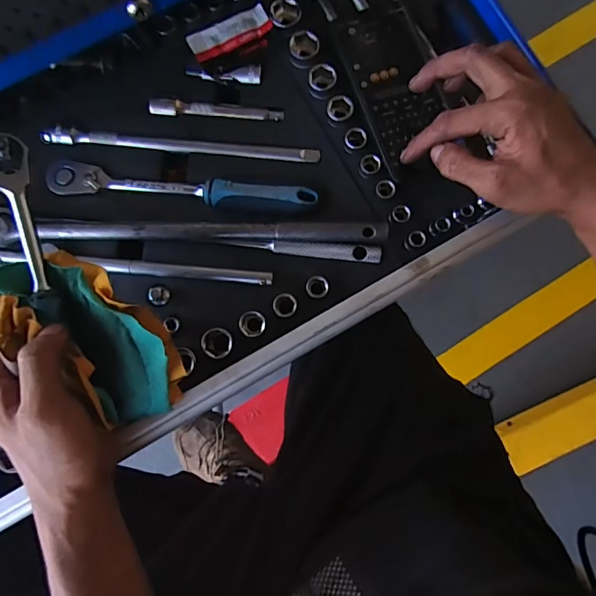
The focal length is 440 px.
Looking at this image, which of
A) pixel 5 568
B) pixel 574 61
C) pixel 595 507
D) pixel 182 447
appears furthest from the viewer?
pixel 574 61

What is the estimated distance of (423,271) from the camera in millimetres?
361

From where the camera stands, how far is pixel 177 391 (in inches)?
13.35

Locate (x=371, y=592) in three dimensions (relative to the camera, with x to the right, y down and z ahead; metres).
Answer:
(0.055, 0.221, 0.340)

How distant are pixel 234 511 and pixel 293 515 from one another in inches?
2.26

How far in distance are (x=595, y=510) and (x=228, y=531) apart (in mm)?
1228

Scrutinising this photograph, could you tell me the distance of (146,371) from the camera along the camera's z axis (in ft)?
0.994

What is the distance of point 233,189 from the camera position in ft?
1.274

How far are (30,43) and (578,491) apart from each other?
1511mm

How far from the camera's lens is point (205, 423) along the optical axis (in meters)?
0.778

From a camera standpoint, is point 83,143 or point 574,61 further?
point 574,61

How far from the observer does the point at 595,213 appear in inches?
12.57

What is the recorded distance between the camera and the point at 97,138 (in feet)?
1.327

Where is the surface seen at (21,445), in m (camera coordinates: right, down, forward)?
(-0.166, 0.088, 0.266)

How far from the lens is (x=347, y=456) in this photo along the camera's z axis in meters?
0.430

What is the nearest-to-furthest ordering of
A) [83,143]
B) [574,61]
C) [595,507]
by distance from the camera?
1. [83,143]
2. [595,507]
3. [574,61]

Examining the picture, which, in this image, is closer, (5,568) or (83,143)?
(5,568)

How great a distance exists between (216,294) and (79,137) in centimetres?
19.8

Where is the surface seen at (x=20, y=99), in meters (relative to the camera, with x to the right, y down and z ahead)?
(-0.283, -0.203, 0.443)

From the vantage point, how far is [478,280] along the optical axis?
1.256 metres

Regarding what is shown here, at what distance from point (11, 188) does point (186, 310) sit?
0.511ft

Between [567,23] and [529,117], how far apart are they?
60.24 inches

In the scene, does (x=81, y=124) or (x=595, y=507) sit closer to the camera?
(x=81, y=124)
